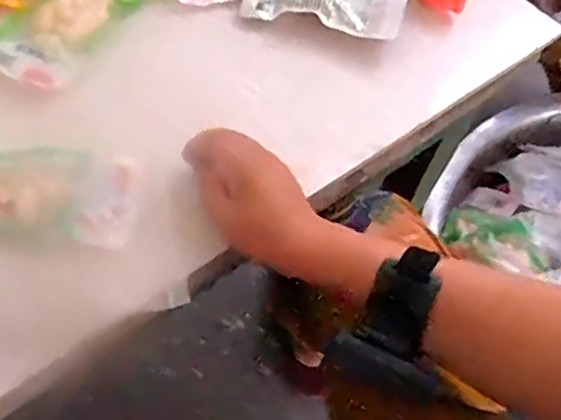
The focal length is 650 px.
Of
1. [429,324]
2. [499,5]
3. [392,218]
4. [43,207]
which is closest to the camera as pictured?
[429,324]

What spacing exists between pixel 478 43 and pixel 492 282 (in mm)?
262

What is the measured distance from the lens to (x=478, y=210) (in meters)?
0.88

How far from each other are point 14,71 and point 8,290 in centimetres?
17.7

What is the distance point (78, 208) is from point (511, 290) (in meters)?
0.28

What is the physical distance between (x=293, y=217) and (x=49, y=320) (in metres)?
0.18

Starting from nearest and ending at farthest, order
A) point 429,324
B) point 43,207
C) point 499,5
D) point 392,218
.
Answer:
point 429,324, point 43,207, point 392,218, point 499,5

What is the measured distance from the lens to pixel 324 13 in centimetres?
54.3

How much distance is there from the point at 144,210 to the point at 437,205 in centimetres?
49.2

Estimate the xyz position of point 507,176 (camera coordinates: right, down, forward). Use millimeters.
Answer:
(318, -47, 922)

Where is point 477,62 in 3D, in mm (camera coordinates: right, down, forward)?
(166, -126, 552)

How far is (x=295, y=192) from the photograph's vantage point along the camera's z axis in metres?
0.43

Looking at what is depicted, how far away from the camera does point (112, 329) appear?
41.2 cm

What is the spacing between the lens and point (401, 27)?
1.778 ft

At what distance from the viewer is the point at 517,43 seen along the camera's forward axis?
22.12 inches

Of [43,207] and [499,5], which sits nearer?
[43,207]

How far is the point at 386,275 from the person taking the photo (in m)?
0.39

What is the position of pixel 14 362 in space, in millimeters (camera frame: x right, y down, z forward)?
(-181, 103, 433)

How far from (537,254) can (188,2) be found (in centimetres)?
52.9

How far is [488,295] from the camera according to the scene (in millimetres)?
375

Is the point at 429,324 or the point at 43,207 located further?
the point at 43,207

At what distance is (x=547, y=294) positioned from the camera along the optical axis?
36.9 centimetres
